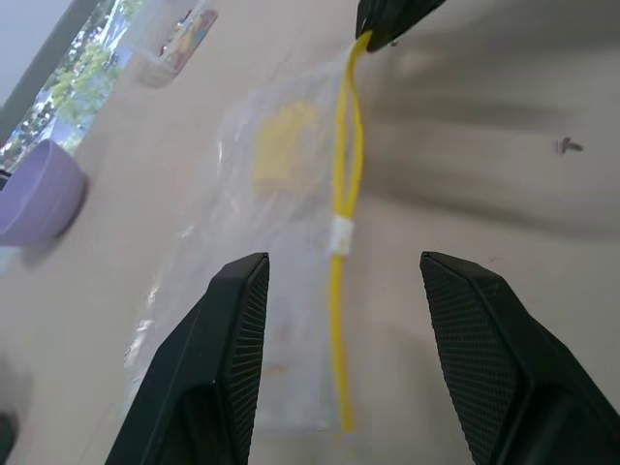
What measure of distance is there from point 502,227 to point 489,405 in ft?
0.263

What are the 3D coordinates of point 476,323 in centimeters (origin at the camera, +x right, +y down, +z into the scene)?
(3.1, 1.6, 7.1)

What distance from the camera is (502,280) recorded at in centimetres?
7.4

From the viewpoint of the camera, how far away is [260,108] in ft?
0.798

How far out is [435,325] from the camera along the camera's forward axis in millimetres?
94

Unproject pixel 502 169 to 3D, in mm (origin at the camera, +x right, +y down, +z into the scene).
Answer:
(71, -25, 140)

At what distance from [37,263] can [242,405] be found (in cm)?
45.6

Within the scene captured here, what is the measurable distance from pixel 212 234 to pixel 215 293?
15.0 centimetres

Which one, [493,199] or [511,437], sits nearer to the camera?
[511,437]

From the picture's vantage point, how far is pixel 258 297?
83 millimetres

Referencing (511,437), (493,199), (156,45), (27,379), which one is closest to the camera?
(511,437)

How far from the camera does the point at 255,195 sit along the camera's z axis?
206mm

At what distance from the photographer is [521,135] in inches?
5.53

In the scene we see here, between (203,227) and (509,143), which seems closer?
(509,143)

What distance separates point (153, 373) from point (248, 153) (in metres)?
0.179

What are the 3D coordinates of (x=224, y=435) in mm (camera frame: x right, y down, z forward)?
(-14, 32, 62)

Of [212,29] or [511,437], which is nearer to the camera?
[511,437]

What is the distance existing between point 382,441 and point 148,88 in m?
0.448

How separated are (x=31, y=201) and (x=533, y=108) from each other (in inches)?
15.25

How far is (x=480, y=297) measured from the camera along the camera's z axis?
71 millimetres

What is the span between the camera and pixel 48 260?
15.92 inches

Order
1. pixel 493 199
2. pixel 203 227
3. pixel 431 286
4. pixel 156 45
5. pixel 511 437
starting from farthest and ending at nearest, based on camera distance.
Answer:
1. pixel 156 45
2. pixel 203 227
3. pixel 493 199
4. pixel 431 286
5. pixel 511 437

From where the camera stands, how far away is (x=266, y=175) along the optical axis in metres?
0.205
